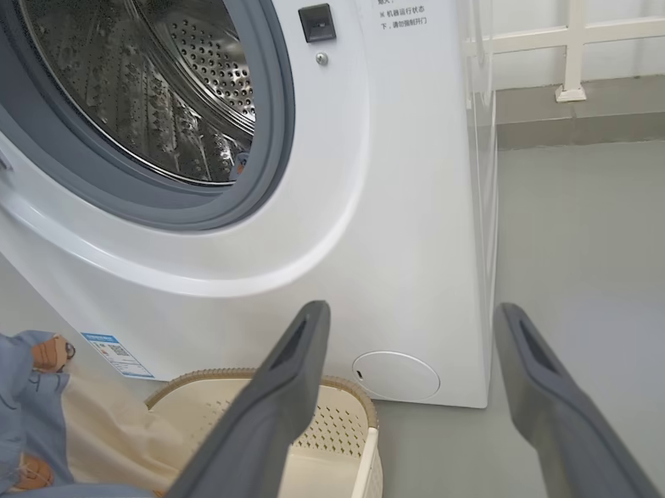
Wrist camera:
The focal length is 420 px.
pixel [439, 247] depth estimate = 34 cm.
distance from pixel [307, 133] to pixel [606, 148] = 87 cm.
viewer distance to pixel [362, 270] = 39 cm.
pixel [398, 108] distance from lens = 28 cm.
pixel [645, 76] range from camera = 97 cm.
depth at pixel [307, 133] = 33 cm.
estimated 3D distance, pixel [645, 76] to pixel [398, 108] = 109 cm.
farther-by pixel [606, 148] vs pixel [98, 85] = 35 cm.
